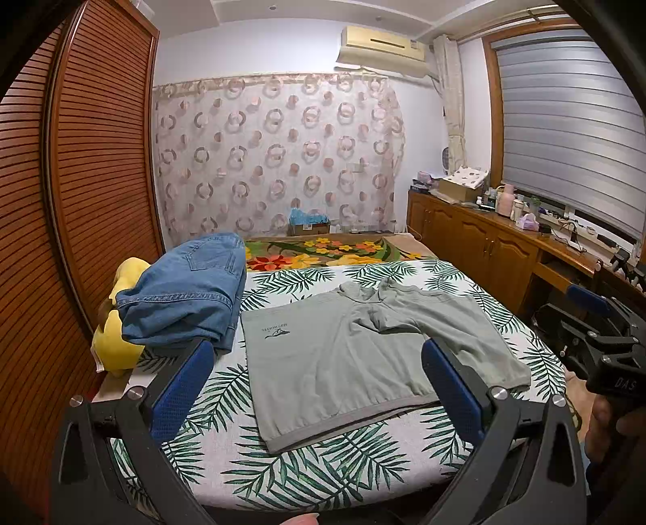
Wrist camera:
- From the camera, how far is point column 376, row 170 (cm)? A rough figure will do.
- 205 cm, roughly.
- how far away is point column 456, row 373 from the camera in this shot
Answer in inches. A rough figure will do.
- I'd say 3 in.
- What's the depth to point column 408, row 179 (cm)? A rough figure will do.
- Looks like 211 cm.
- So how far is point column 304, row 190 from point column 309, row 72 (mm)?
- It's about 1081 mm.
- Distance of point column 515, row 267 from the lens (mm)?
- The depth is 1139 mm.
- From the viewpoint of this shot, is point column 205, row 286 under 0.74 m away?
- Yes
